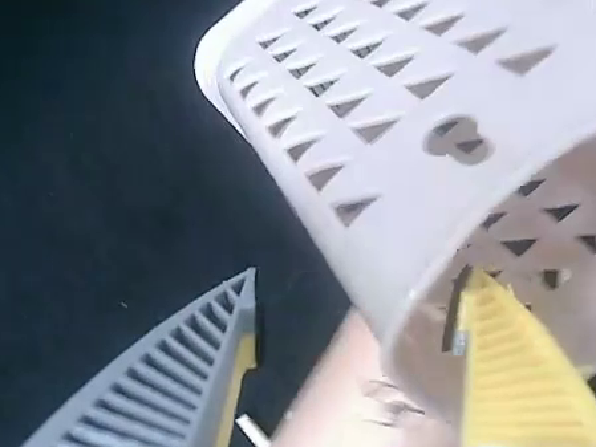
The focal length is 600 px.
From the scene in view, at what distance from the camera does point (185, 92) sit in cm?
27.9

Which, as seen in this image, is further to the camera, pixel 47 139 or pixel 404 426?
pixel 47 139

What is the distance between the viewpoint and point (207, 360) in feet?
0.340

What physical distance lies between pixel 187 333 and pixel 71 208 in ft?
0.650

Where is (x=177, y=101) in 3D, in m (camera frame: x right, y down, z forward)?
(-0.056, -0.056, 0.280)

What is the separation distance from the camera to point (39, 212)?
11.34 inches

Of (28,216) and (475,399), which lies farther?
(28,216)

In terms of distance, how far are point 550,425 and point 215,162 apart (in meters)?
0.211

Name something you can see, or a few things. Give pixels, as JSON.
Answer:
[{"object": "paper cup", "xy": [353, 446]}]

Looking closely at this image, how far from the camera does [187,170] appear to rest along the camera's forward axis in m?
0.278

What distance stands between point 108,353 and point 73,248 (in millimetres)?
51

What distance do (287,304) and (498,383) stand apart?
0.583ft

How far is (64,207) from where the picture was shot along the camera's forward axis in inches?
11.28

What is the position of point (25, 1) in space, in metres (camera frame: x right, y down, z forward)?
(-0.130, -0.106, 0.291)

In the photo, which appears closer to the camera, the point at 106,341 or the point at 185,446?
the point at 185,446

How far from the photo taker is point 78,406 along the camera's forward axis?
0.091 metres

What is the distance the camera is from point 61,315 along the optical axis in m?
0.285

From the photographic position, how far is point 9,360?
0.287 meters
